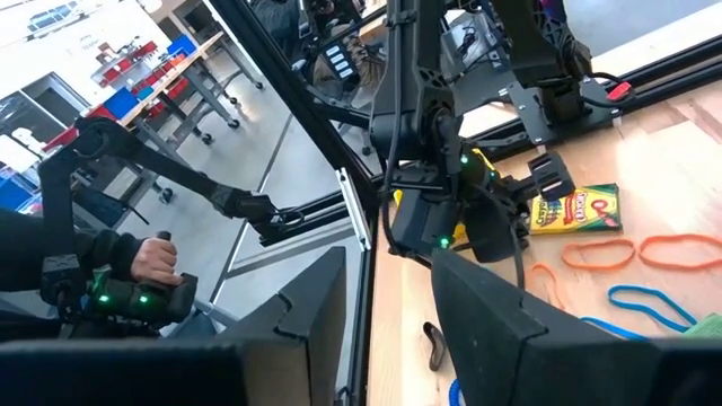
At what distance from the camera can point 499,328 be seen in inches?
2.66

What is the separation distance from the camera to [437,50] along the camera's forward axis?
0.323 metres

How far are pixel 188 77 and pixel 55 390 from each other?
199.56 inches

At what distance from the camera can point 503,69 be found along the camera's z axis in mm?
2171

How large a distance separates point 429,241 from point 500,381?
0.905 feet

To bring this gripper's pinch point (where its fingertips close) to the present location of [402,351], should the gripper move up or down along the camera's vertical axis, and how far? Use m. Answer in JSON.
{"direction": "down", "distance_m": 0.174}

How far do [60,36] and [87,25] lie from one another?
1.033 ft

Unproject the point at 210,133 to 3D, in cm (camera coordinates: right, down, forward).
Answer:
(-215.9, -97.2, 530.0)

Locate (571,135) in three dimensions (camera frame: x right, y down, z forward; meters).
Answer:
(0.322, -0.098, 0.553)

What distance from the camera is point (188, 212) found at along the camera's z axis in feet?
12.107

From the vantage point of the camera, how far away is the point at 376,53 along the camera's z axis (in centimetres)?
186.5

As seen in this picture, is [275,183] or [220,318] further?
[275,183]

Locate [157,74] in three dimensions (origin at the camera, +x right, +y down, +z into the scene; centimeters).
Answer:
(-236.6, -147.2, 426.5)

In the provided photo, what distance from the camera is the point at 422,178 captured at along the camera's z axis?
0.344 meters

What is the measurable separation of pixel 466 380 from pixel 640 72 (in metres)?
0.675

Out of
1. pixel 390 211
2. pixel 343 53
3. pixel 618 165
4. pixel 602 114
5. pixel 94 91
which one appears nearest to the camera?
pixel 618 165

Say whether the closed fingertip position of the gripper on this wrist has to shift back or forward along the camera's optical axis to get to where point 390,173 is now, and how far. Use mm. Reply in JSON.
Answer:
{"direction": "forward", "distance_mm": 227}

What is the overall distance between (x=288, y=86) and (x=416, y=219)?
1.116 feet

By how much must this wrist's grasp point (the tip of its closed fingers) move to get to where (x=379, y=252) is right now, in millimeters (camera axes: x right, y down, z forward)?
(23, 68, 509)

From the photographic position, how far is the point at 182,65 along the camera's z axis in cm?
434.8

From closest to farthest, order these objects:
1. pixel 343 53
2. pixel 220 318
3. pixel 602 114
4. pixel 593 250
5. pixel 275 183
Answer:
pixel 593 250 → pixel 602 114 → pixel 220 318 → pixel 343 53 → pixel 275 183

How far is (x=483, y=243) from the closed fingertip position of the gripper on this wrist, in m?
0.306

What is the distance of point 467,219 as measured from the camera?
398 mm

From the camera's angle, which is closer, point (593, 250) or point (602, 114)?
point (593, 250)

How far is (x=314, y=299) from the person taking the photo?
72 mm

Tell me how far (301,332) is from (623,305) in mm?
427

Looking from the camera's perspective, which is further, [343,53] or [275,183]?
[275,183]
